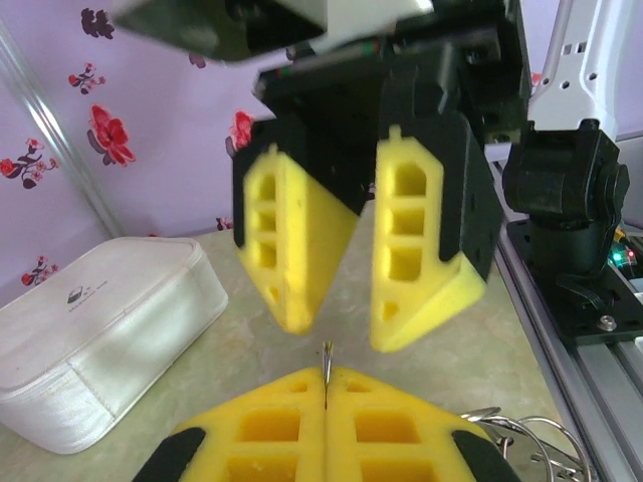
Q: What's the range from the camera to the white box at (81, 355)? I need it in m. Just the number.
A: 0.369
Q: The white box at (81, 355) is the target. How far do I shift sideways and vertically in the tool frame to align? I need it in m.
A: left by 0.231, down by 0.202
